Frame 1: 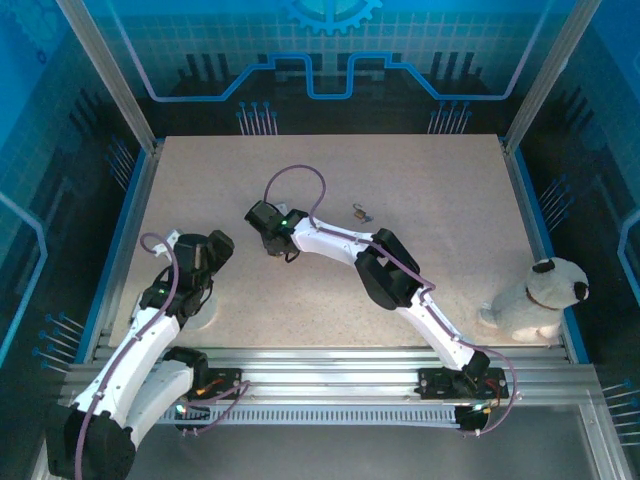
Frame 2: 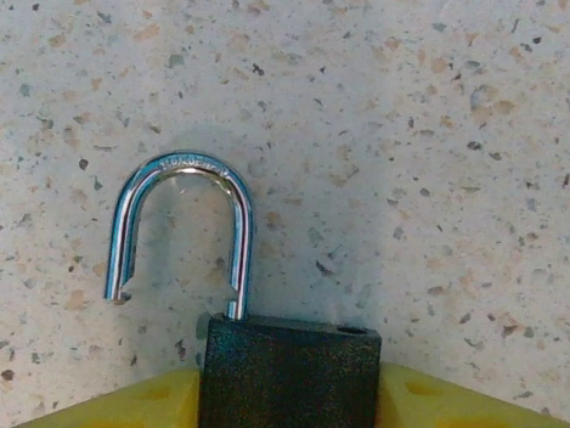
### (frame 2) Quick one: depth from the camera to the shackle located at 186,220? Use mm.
Roughly 97 mm.

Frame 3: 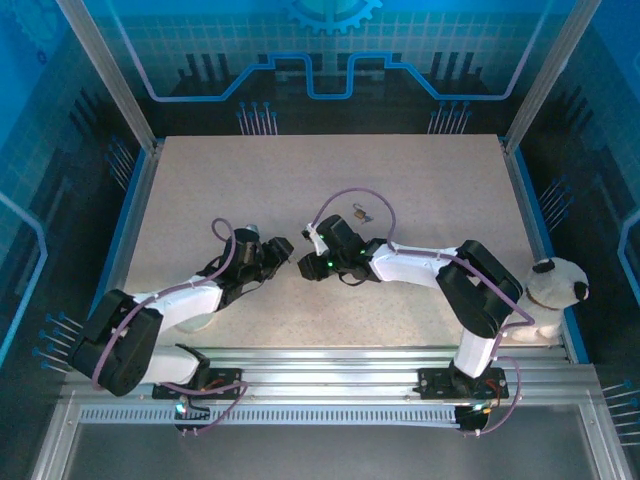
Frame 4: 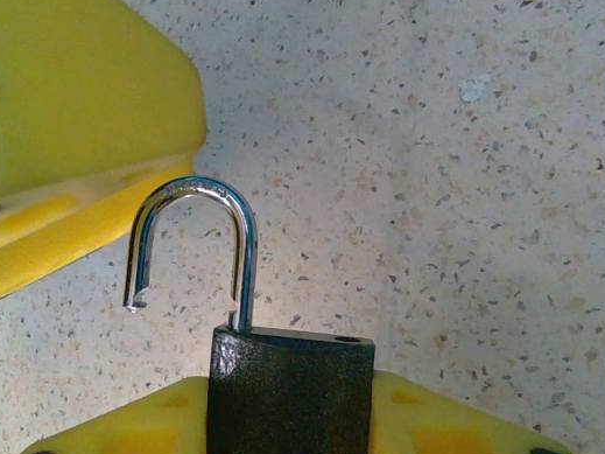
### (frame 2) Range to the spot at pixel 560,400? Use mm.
Its depth is about 96 mm.

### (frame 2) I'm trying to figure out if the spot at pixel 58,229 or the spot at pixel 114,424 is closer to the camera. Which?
It's the spot at pixel 114,424.

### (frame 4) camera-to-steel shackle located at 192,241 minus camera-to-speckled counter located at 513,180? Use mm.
By about 37 mm.

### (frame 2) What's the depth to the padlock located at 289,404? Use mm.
It's 84 mm away.

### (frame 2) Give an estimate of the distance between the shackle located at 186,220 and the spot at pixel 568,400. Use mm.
About 86 mm apart.

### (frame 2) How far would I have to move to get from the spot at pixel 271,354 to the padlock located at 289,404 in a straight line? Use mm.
My estimate is 9 mm.

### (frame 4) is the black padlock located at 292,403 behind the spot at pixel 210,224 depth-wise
Nope.

